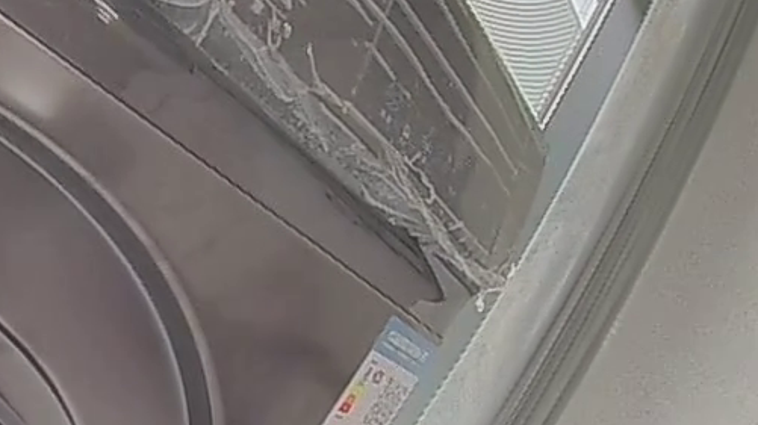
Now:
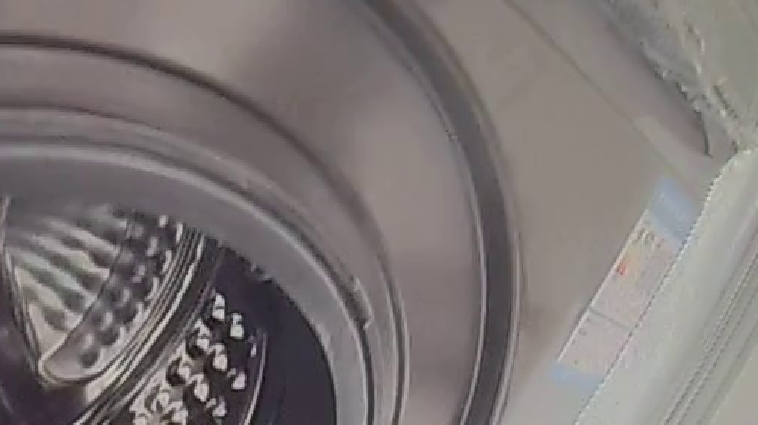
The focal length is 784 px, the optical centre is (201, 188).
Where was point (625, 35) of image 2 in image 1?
[342, 184]
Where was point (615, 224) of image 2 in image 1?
[335, 366]
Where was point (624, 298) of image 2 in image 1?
out of view
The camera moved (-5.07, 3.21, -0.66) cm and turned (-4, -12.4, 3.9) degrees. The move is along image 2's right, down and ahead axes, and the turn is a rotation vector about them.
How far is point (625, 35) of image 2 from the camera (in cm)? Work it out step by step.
Match in image 1: (342, 184)
Lens distortion: too large to triangulate
Depth ~ 27.3 cm
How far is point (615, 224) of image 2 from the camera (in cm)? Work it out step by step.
Match in image 1: (335, 366)
Lens distortion: too large to triangulate
Depth ~ 32.3 cm
